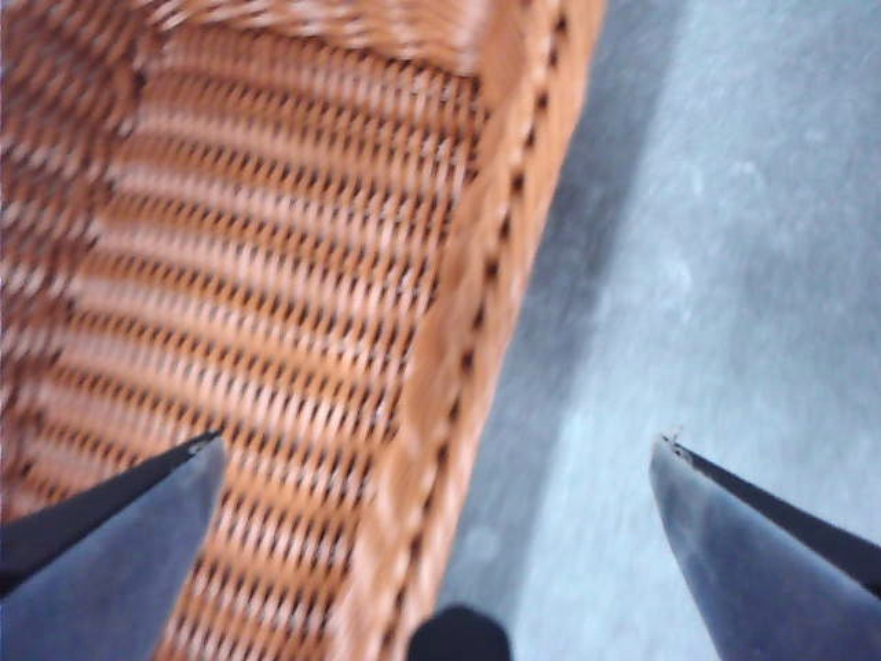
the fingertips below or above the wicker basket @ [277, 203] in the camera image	below
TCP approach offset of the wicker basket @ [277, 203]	90 millimetres
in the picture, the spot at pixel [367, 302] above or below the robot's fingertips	above
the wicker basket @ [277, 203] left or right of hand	left
